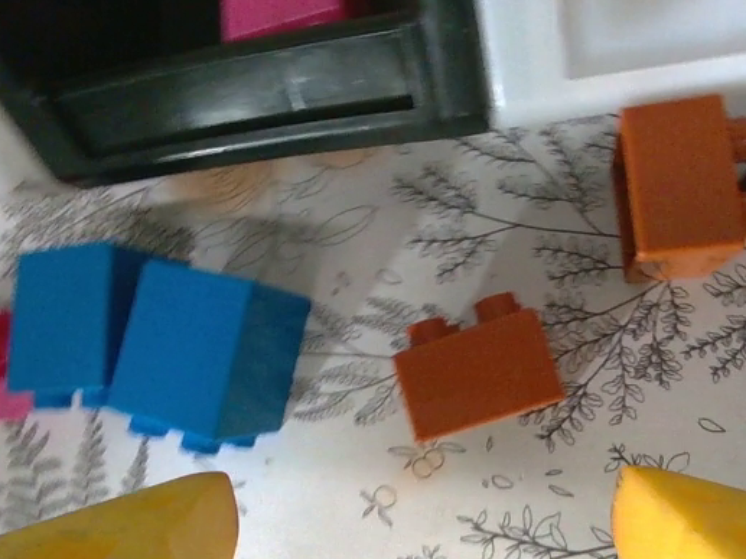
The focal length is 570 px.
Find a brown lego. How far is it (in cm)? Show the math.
Location: (489, 371)
Edges: (401, 385), (546, 342)
Size in the image = sqrt((546 - 401)^2 + (385 - 342)^2) = 151 px
Real size: about 3.1 cm
Distance from the camera = focal length * real size / size in the image = 570 * 3.1 / 151 = 11.7 cm
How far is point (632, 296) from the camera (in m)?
0.14
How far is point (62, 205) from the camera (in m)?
0.19
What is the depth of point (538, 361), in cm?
11.1
